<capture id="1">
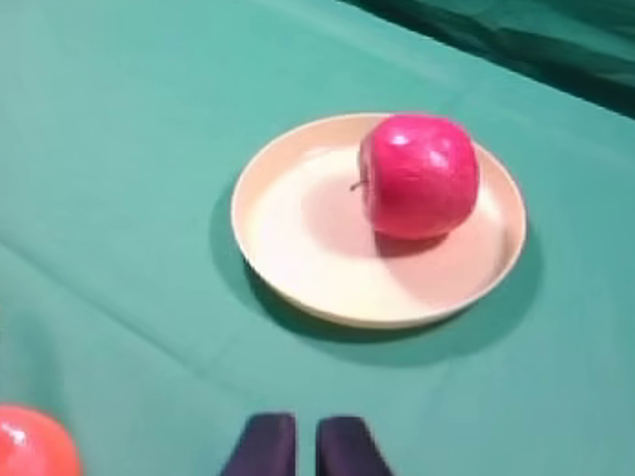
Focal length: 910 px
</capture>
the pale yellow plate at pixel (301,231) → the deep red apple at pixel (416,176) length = 9.6 centimetres
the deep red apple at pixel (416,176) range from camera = 52.4 centimetres
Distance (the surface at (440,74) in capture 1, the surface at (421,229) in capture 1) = 19.9 centimetres
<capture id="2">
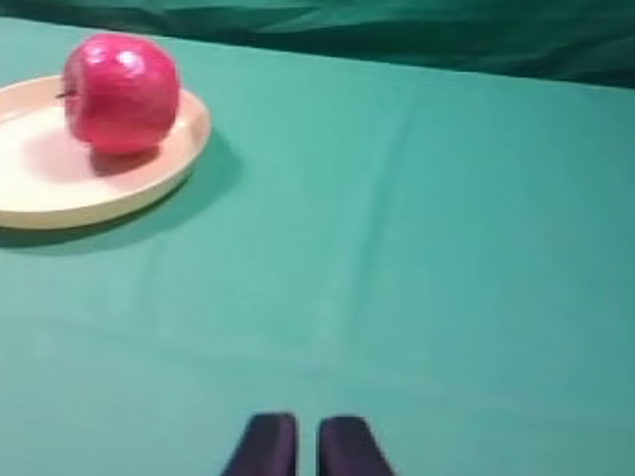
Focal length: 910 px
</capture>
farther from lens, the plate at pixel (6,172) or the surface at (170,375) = the plate at pixel (6,172)
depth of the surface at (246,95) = 68.4 centimetres
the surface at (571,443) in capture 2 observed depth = 40.9 centimetres
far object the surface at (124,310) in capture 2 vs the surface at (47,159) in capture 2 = the surface at (47,159) in capture 2
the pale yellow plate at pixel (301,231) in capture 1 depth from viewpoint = 58.5 centimetres
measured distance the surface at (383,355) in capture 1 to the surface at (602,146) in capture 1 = 24.3 centimetres
